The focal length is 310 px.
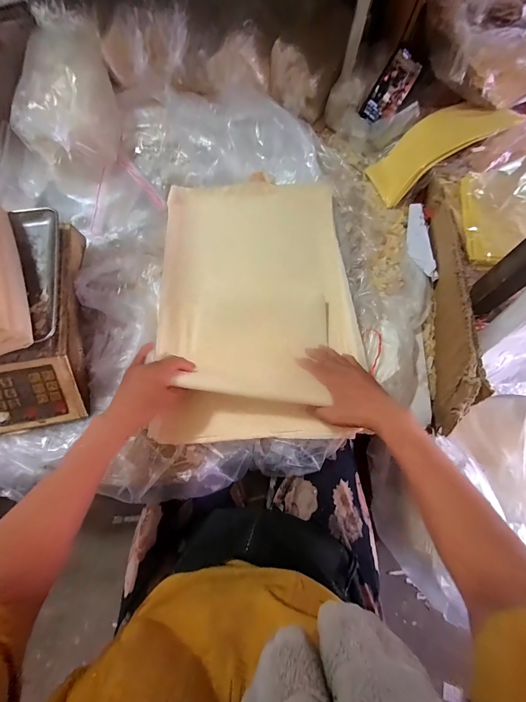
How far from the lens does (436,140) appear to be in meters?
0.641

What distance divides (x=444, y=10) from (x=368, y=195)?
1.093 ft

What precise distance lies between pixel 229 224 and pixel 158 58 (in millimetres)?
446

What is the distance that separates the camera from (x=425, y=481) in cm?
36.2

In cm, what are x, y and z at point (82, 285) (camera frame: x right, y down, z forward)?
(-28.8, -10.4, 49.5)

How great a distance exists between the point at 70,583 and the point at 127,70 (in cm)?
116.3

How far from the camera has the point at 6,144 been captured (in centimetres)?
63.8

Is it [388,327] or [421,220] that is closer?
[388,327]

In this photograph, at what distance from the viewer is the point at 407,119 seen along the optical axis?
0.647m

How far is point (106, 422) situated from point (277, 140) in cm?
62.4

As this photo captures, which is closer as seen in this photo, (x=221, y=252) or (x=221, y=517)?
(x=221, y=517)

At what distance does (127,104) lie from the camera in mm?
751

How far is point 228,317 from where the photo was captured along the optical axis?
53.8 cm

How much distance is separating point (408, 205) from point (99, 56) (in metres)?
0.747

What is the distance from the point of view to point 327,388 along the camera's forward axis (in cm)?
48.6

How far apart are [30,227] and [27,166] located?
318 mm

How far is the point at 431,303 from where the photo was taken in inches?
22.30

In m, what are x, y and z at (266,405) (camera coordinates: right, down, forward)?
(0.006, 0.086, 0.491)

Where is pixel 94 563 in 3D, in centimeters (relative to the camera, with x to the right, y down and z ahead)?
(-40.0, 50.4, 73.6)

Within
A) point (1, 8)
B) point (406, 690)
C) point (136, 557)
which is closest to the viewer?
point (406, 690)

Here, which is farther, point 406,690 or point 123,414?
point 123,414

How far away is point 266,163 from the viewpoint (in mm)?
640

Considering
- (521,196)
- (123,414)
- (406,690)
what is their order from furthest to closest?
(521,196) → (123,414) → (406,690)
